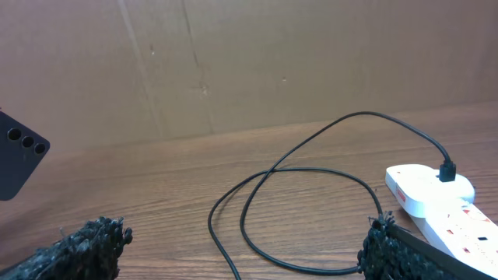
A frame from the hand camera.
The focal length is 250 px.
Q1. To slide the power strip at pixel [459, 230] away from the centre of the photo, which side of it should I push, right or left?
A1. left

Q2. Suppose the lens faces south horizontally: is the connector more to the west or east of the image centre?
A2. west

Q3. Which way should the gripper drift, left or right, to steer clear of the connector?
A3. left

